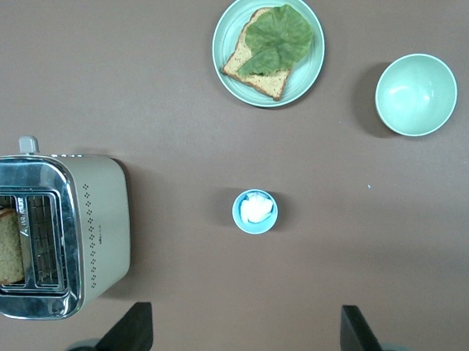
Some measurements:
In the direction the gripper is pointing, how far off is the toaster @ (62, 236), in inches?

12.0 inches

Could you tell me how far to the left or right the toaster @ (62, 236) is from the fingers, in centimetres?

left 29.2 centimetres

